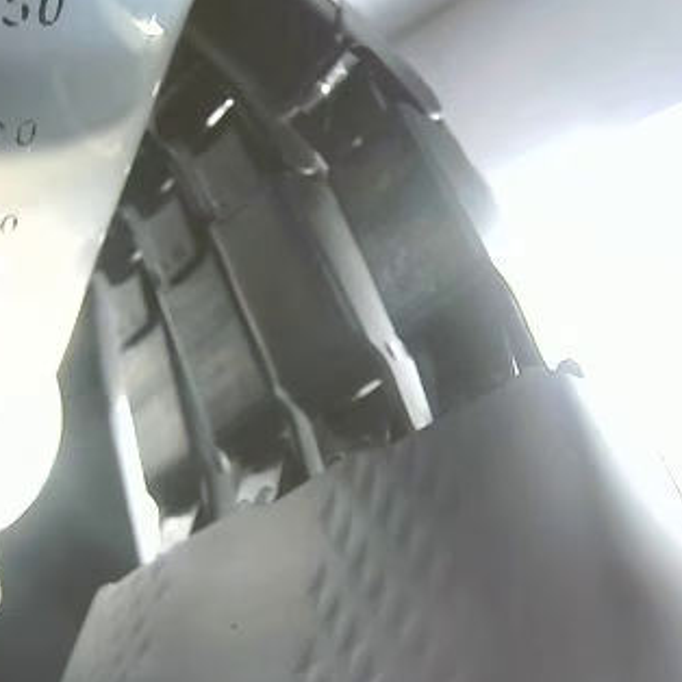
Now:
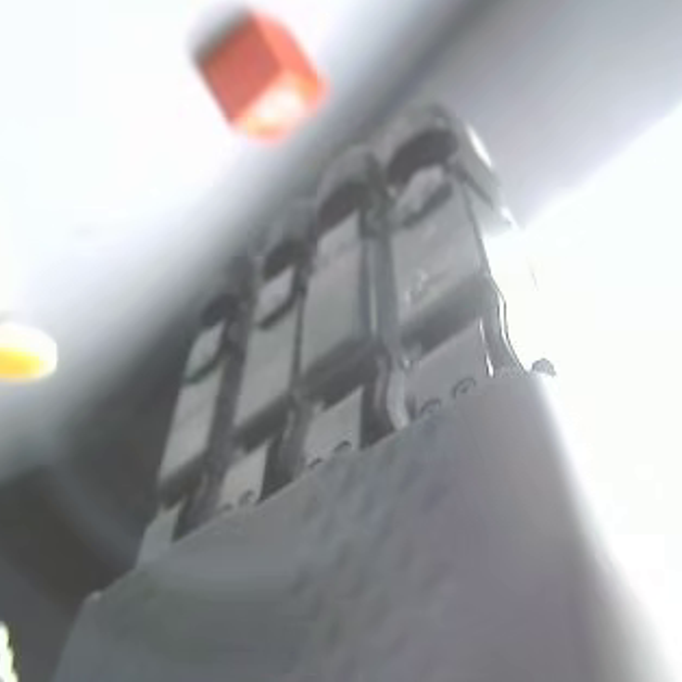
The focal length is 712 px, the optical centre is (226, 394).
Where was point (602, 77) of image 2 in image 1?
[523, 97]
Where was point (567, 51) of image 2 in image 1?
[504, 67]
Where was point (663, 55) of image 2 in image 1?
[574, 94]
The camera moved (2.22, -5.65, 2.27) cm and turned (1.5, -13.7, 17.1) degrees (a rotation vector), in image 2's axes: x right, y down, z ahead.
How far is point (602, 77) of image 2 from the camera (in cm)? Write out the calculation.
Match in image 1: (523, 97)
Lens distortion: small
Corrected for the turn = (523, 97) rotated by (-1.5, 13.7, -17.1) degrees = (624, -26)
Shift in y = -26 − 77 = -103 px
Pixels from centre = -26 − 394 = -420 px
Depth = (focal length × move down − pixels from centre × move ahead) / shift = (712 × (-5.65) − (-420) × 2.27) / (-103) = (-4022.8 − (-953.4)) / (-103) = -3069.4 / (-103) = 29.8 cm
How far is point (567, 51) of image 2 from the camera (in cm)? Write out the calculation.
Match in image 1: (504, 67)
Lens distortion: small
Corrected for the turn = (504, 67) rotated by (-1.5, 13.7, -17.1) degrees = (592, -47)
Shift in y = -47 − 51 = -98 px
Pixels from centre = -47 − 394 = -441 px
Depth = (focal length × move down − pixels from centre × move ahead) / shift = (712 × (-5.65) − (-441) × 2.27) / (-98) = (-4022.8 − (-1001.07)) / (-98) = -3021.73 / (-98) = 30.8 cm
